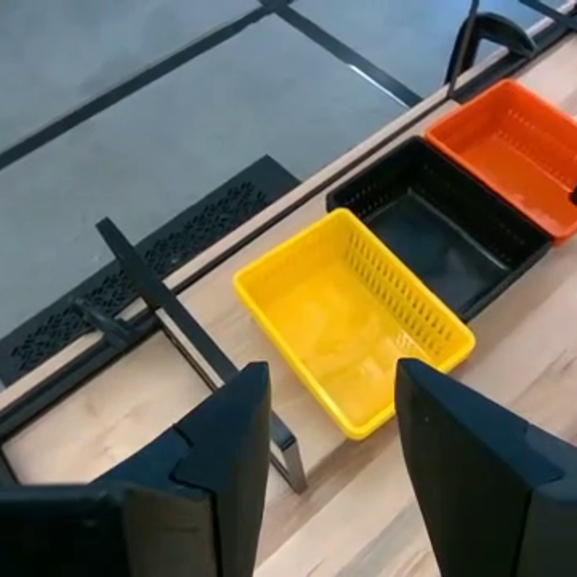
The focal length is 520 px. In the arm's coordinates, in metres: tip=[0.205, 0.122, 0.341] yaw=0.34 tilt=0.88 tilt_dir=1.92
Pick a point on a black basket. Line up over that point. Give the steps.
Black basket: at (459, 234)
Going straight down, the gripper lands at: (307, 543)
Gap right in the picture ≈ 0.150 m
Gap up in the picture ≈ 0.258 m
Picture right, in the arm's axes = (cos(yaw), sin(yaw)) = (cos(0.34), sin(0.34)) = (0.943, 0.333)
Picture up, in the arm's axes = (-sin(yaw), cos(yaw)) = (-0.333, 0.943)
Move = gap right * picture right + gap up * picture up = 0.150 * (0.943, 0.333) + 0.258 * (-0.333, 0.943) = (0.056, 0.293) m
Target = tip + move = (0.205, 0.122) + (0.056, 0.293) = (0.261, 0.415) m
Length of the move = sqrt(0.056^2 + 0.293^2) = 0.298 m
Lined up to begin with (within 0.02 m)? 0.298 >= 0.02, so no
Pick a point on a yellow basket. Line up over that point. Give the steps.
Yellow basket: at (348, 313)
Going straight down, the gripper lands at: (307, 543)
Gap right in the picture ≈ 0.041 m
Gap up in the picture ≈ 0.178 m
Picture right, in the arm's axes = (cos(yaw), sin(yaw)) = (cos(0.34), sin(0.34)) = (0.943, 0.333)
Picture up, in the arm's axes = (-sin(yaw), cos(yaw)) = (-0.333, 0.943)
Move = gap right * picture right + gap up * picture up = 0.041 * (0.943, 0.333) + 0.178 * (-0.333, 0.943) = (-0.021, 0.182) m
Target = tip + move = (0.205, 0.122) + (-0.021, 0.182) = (0.184, 0.304) m
Length of the move = sqrt((-0.021)^2 + 0.182^2) = 0.183 m
Lined up to begin with (within 0.02 m)? 0.183 >= 0.02, so no
